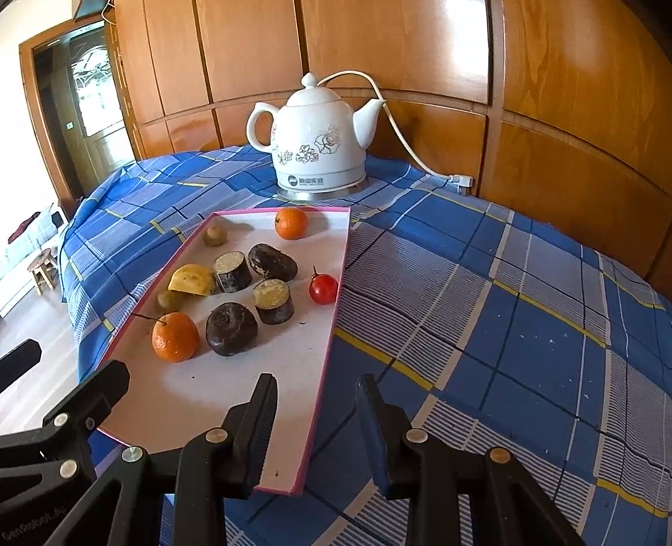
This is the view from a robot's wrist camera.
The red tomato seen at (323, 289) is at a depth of 9.4 inches.
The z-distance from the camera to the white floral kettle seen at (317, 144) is 14.6 inches.
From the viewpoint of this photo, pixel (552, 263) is 11.9 inches away.
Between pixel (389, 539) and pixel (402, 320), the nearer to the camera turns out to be pixel (389, 539).
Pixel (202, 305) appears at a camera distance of 10.0 inches.
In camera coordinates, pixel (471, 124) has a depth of 15.6 inches.
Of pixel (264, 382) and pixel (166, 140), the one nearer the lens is pixel (264, 382).
